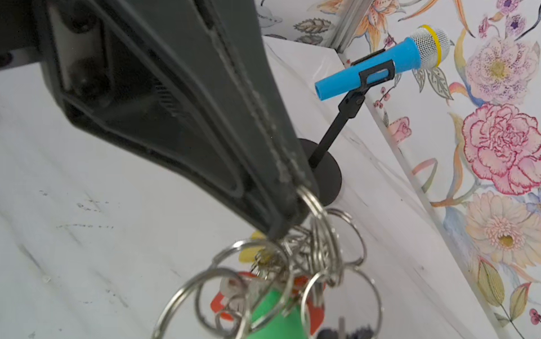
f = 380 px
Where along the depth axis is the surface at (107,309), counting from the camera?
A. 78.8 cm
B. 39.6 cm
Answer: B
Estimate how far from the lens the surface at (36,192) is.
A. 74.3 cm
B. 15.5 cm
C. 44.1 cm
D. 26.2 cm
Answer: C
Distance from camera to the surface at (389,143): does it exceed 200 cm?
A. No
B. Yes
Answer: A
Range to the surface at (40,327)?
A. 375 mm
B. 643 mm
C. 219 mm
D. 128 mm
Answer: A
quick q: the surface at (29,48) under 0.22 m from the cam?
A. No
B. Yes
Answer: B
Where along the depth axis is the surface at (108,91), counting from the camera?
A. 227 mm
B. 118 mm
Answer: B
